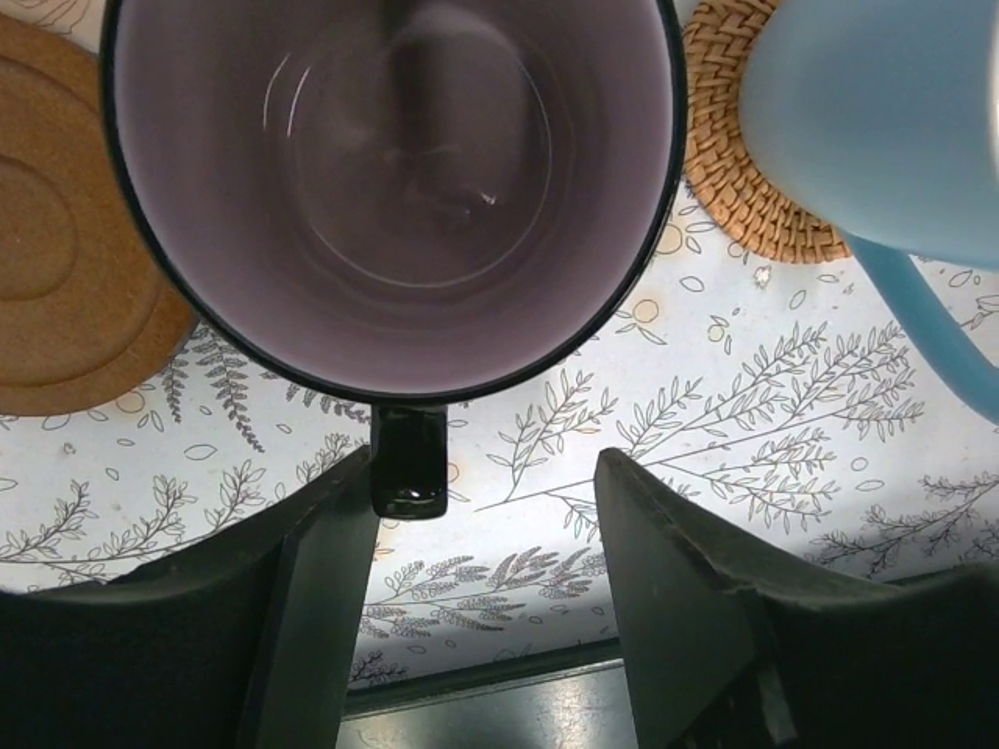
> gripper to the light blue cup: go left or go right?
Right, that's it.
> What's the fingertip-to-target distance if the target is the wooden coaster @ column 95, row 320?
The wooden coaster @ column 95, row 320 is 4.9 in away.
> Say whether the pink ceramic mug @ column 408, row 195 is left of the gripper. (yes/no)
Yes.
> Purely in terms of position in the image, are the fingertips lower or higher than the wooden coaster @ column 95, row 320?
In the image, the fingertips appear lower than the wooden coaster @ column 95, row 320.
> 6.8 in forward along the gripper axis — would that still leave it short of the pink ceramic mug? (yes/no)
No.
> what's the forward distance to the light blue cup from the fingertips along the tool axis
Something like 1.2 in.
